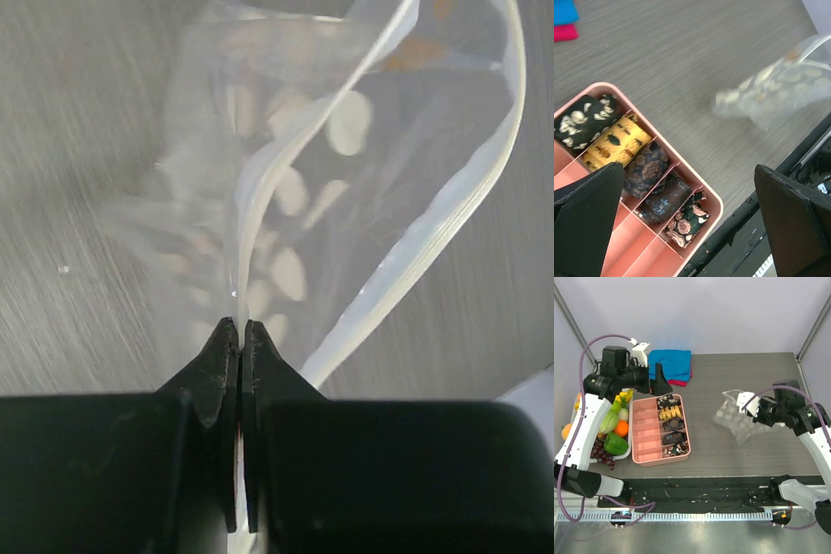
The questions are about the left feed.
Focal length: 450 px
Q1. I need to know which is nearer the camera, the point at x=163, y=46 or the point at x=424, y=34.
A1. The point at x=163, y=46

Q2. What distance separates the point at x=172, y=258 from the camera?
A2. 366 millimetres

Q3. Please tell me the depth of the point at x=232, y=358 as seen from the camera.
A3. 105 millimetres

